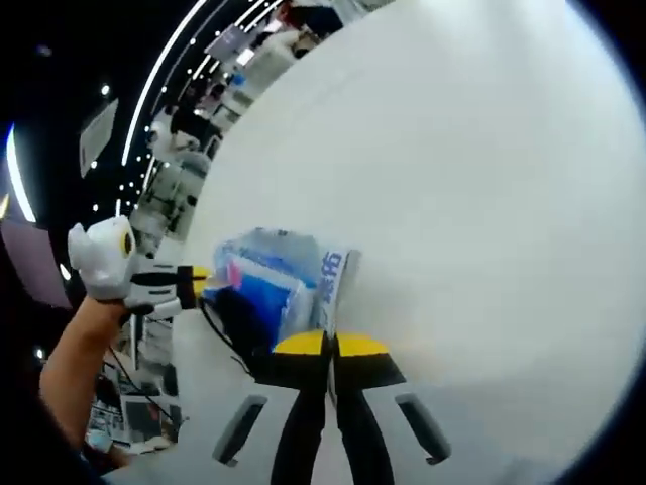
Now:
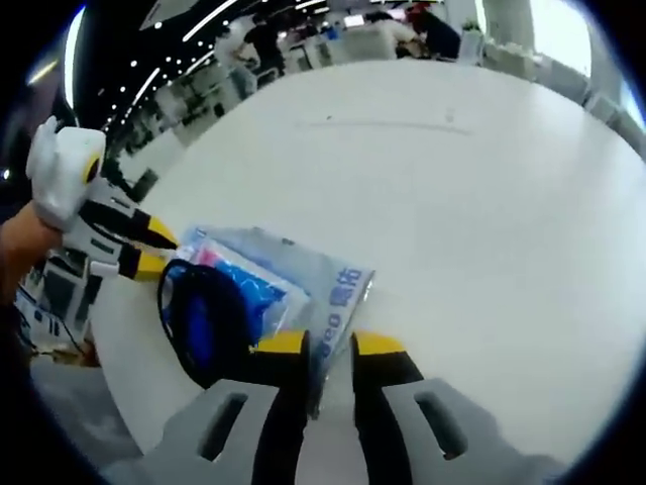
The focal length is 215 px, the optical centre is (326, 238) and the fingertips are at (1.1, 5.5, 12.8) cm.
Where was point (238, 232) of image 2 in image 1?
[250, 236]
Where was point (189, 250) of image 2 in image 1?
[220, 269]
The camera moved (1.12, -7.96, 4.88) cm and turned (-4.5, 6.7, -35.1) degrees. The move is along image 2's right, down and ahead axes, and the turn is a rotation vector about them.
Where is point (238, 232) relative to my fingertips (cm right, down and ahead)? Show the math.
Match in image 1: (250, 236)
Lens distortion: small
With the camera's turn undone = (250, 236) rotated by (4.5, -6.7, 35.1) degrees = (242, 166)
Shift in y = 166 − 232 = -66 px
Pixels from centre = 166 − 238 = -72 px
Depth = (focal length × move down − pixels from centre × move ahead) ÷ shift = (215 × (-7.96) − (-72) × 4.88) ÷ (-66) = (-1711.4 − (-351.36)) ÷ (-66) = -1360.04 ÷ (-66) = 20.6 cm
Right of the camera ≈ -9.0 cm
Down from the camera ≈ -0.6 cm
Offset = (right, down, depth) − fingertips = (-9.0, -0.6, 20.6) − (1.1, 5.5, 12.8) = (-10.1, -6.1, 7.8) cm
Between the fingers? no
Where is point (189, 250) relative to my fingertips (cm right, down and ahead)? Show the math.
Match in image 1: (220, 269)
Lens distortion: large, but it has little effect on this depth
With the camera's turn undone = (220, 269) rotated by (4.5, -6.7, 35.1) degrees = (194, 175)
Shift in y = 175 − 250 = -75 px
Pixels from centre = 175 − 238 = -63 px
Depth = (focal length × move down − pixels from centre × move ahead) ÷ shift = (215 × (-7.96) − (-63) × 4.88) ÷ (-75) = (-1711.4 − (-307.44)) ÷ (-75) = -1403.96 ÷ (-75) = 18.7 cm
Right of the camera ≈ -14.1 cm
Down from the camera ≈ 1.2 cm
Offset = (right, down, depth) − fingertips = (-14.1, 1.2, 18.7) − (1.1, 5.5, 12.8) = (-15.2, -4.3, 5.9) cm
Between the fingers? no
